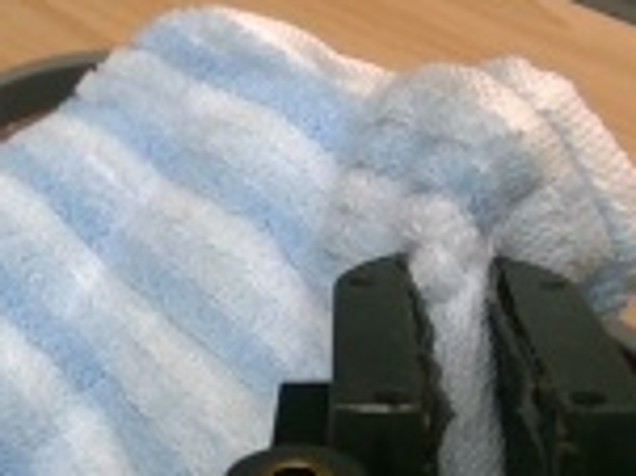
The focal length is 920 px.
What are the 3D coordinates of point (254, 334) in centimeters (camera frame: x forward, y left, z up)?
(12.3, 0.8, -1.3)

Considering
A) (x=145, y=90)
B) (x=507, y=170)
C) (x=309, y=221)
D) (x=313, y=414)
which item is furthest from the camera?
(x=145, y=90)

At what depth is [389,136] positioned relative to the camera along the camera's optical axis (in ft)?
0.431

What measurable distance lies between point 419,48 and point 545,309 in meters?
0.285

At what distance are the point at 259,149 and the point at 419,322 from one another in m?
0.066

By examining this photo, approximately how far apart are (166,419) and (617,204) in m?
0.066

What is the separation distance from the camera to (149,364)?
0.415ft

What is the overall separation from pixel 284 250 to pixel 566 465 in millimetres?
68

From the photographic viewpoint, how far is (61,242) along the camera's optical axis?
151 mm

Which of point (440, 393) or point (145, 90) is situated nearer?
point (440, 393)

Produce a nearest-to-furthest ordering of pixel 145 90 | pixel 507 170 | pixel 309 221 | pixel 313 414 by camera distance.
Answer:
pixel 313 414 < pixel 507 170 < pixel 309 221 < pixel 145 90

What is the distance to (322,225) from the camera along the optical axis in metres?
0.133

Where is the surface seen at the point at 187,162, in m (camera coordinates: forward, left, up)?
(0.159, 0.022, 0.013)

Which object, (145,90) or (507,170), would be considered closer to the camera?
(507,170)

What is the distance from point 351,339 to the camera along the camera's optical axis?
8.7 centimetres

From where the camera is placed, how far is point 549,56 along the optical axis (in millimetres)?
353

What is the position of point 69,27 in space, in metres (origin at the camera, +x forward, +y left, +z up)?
(0.392, 0.103, 0.088)

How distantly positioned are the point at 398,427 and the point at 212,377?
49 millimetres

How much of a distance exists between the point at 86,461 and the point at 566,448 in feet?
0.219

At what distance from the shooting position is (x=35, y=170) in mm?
166

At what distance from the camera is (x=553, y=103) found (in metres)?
0.128

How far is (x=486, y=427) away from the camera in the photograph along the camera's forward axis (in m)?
0.090

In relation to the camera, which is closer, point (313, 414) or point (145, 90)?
point (313, 414)
